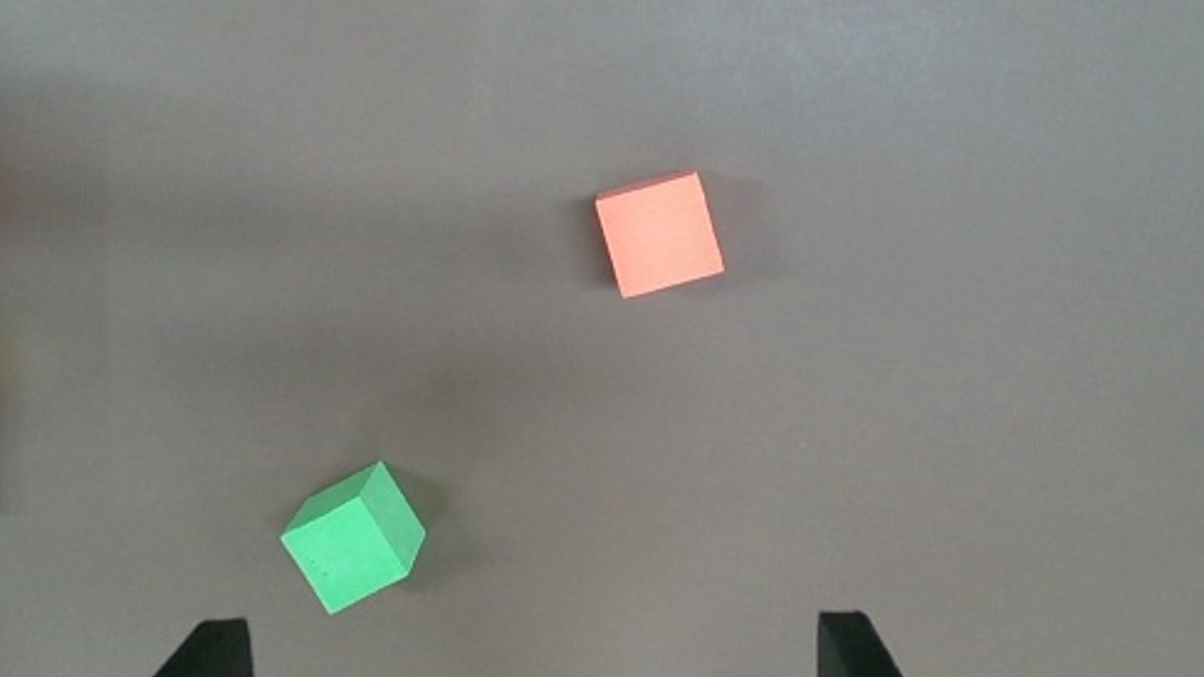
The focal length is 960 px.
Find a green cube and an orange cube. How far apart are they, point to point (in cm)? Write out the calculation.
Green cube: at (354, 537), depth ≈ 59.9 cm
Orange cube: at (656, 218), depth ≈ 55.6 cm
Gap in the image plane ≈ 27.1 cm
Depth gap = 59.9 - 55.6 = 4.3 cm
Total distance = √(gap in the image plane² + depth gap²) = √(27.1² + 4.3²) = 27.4 cm
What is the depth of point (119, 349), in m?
0.64
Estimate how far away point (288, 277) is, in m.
0.63
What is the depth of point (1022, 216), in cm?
60.8
